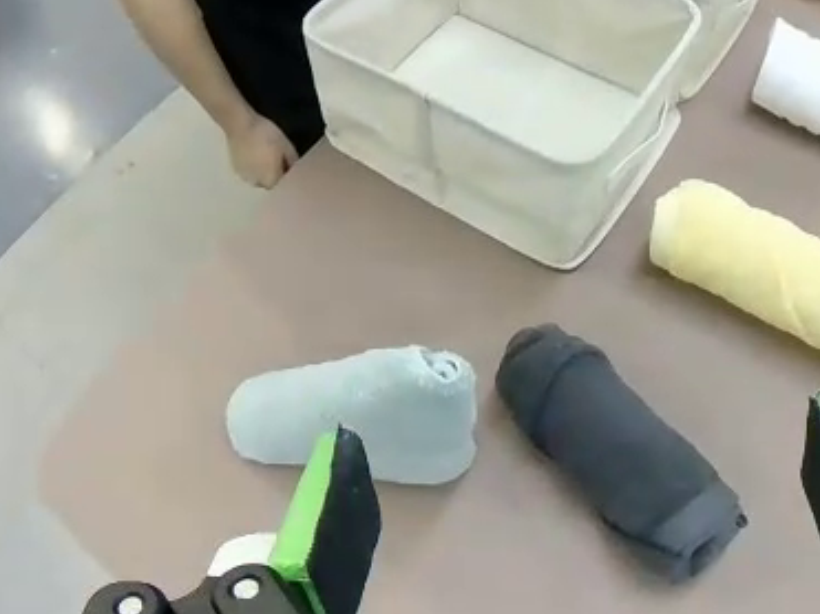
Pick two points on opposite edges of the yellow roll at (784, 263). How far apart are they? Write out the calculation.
True span ≈ 7.6 cm
Edges: (759, 318), (801, 230)
Span in the image = √((801 - 759)² + (318 - 230)²) = 98 px
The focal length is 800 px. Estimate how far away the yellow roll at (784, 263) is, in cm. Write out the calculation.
Depth = focal length × true span / span in the image = 800 × 7.6 / 98 = 62.0 cm
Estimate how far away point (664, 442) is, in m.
0.514
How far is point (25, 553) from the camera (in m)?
1.287
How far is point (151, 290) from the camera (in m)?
1.627
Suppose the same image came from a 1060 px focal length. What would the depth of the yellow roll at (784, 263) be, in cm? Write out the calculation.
Depth = focal length × true span / span in the image = 1060 × 7.6 / 98 = 82.2 cm
